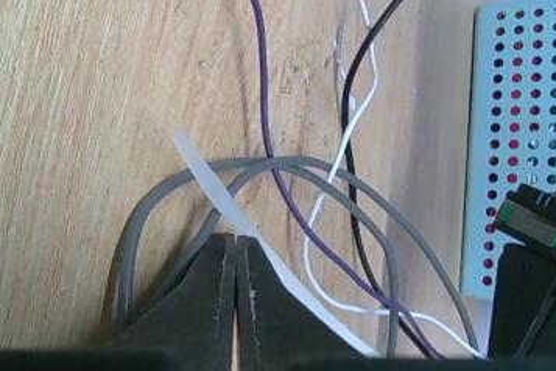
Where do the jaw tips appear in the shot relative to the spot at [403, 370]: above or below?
above

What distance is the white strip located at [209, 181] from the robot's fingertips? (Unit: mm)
about 18 mm

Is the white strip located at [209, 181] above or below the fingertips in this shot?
above

